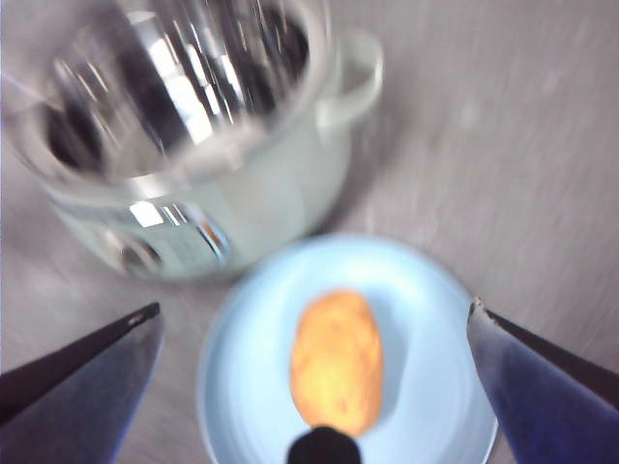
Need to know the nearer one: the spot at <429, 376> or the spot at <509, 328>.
The spot at <509, 328>
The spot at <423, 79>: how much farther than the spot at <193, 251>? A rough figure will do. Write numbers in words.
One hundred seventy-one millimetres
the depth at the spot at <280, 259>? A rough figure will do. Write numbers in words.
Three hundred forty-five millimetres
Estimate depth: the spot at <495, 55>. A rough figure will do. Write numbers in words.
Four hundred sixty-nine millimetres
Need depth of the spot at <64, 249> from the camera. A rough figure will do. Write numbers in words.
Four hundred fourteen millimetres
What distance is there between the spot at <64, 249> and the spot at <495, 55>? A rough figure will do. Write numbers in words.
Four hundred eighty millimetres
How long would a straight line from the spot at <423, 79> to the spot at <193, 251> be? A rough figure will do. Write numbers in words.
Three hundred fifteen millimetres
